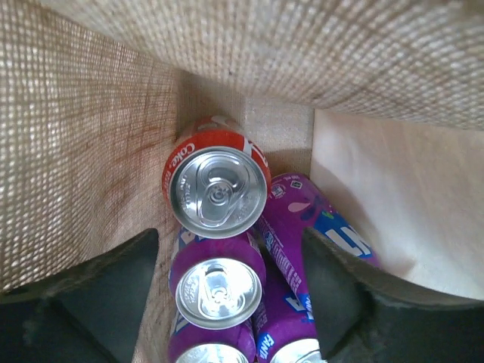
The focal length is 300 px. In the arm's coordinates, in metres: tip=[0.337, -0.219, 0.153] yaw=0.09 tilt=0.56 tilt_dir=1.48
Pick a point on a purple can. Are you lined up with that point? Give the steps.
Purple can: at (192, 343)
Going straight down, the gripper lands at: (227, 218)
Error right in the picture ≈ -0.024 m
Error up in the picture ≈ -0.094 m
Picture right, in the arm's axes = (cos(yaw), sin(yaw)) = (cos(0.09), sin(0.09)) = (0.996, 0.090)
Picture up, in the arm's axes = (-sin(yaw), cos(yaw)) = (-0.090, 0.996)
Move = error right × picture right + error up × picture up = -0.024 × (0.996, 0.090) + (-0.094) × (-0.090, 0.996) = (-0.015, -0.096) m
Target = tip + move = (0.337, -0.219) + (-0.015, -0.096) = (0.322, -0.315) m
Length of the move = √((-0.015)² + (-0.096)²) = 0.097 m
Lined up (within 0.02 m)? 0.097 ≥ 0.02, so no
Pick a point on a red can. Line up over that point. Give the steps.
Red can: at (215, 187)
Going straight down, the gripper lands at: (227, 218)
Error right in the picture ≈ -0.006 m
Error up in the picture ≈ 0.020 m
Picture right, in the arm's axes = (cos(yaw), sin(yaw)) = (cos(0.09), sin(0.09)) = (0.996, 0.090)
Picture up, in the arm's axes = (-sin(yaw), cos(yaw)) = (-0.090, 0.996)
Move = error right × picture right + error up × picture up = -0.006 × (0.996, 0.090) + 0.020 × (-0.090, 0.996) = (-0.008, 0.019) m
Target = tip + move = (0.337, -0.219) + (-0.008, 0.019) = (0.329, -0.200) m
Length of the move = √((-0.008)² + 0.019²) = 0.021 m
Lined up before the move (within 0.02 m)? 0.021 ≥ 0.02, so no
